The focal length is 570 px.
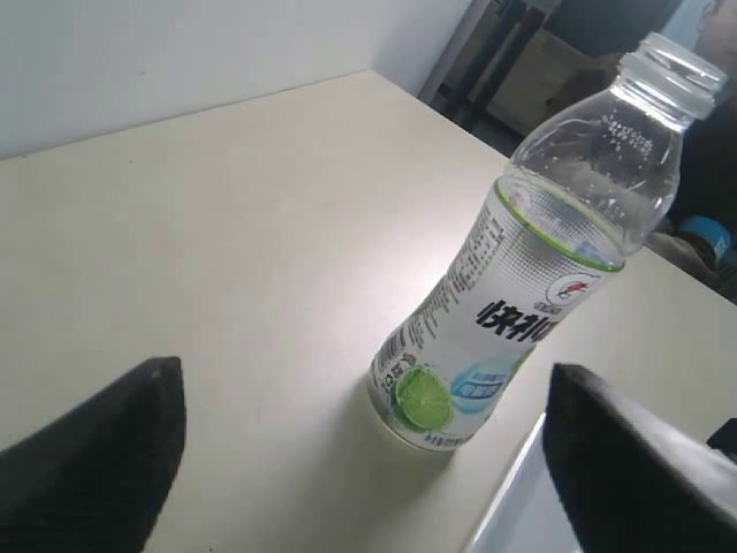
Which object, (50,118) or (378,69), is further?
(378,69)

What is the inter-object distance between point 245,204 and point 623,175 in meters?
0.260

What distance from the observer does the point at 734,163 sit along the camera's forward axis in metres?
1.235

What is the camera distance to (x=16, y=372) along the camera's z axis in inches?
9.06

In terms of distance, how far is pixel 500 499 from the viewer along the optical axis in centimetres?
29.9

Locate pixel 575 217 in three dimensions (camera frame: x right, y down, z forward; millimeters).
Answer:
(87, -14, 236)

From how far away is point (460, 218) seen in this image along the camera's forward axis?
588 millimetres

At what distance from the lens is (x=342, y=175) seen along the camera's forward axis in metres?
0.527

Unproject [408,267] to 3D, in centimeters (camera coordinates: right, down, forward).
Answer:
(3.4, 1.4, 45.2)

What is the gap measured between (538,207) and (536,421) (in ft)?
0.623

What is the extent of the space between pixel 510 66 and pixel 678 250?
1.424 meters

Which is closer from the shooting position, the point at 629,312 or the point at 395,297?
the point at 395,297

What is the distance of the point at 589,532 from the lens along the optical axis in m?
0.092

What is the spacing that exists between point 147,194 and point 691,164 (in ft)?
4.130

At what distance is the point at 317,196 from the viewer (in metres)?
0.471

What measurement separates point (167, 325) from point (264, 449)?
0.081 m

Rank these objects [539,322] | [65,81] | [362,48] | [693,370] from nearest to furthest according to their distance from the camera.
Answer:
[539,322] → [65,81] → [693,370] → [362,48]

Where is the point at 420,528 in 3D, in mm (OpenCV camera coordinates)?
(26, 130, 268)

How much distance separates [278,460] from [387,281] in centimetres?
18.7

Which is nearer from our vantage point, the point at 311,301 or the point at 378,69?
the point at 311,301

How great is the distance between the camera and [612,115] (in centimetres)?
23.6

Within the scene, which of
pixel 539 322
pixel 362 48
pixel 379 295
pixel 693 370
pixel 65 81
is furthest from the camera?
pixel 362 48

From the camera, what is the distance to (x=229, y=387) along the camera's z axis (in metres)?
0.276
